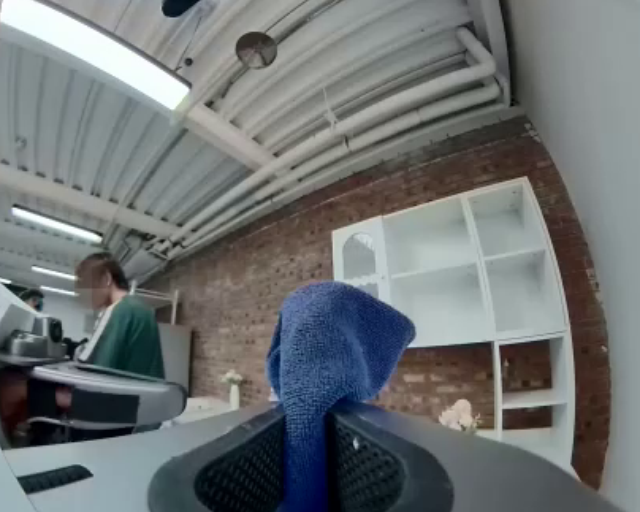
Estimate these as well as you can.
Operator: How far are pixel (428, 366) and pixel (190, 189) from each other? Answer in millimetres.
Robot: 2735 mm
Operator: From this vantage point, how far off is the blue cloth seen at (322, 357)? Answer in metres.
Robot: 0.094 m
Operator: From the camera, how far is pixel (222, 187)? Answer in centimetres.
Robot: 243.8 cm
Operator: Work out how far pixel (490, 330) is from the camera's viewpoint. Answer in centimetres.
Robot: 76.6 cm
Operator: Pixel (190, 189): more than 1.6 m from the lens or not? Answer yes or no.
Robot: Yes
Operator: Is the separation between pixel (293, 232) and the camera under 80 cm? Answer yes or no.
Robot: No
